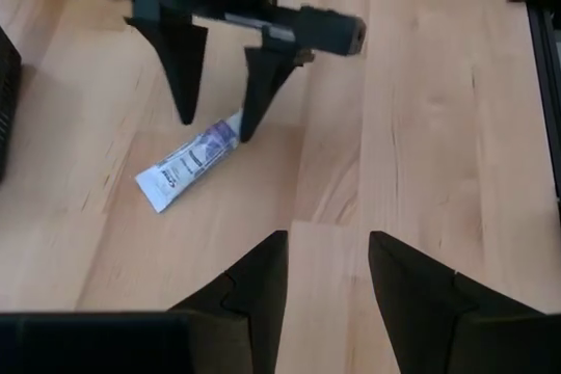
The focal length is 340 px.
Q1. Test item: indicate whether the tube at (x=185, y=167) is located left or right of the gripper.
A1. left

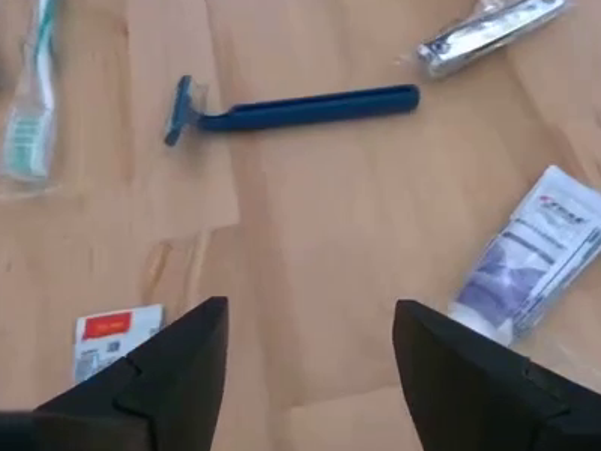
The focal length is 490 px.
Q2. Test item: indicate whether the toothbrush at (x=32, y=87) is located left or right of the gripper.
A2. left

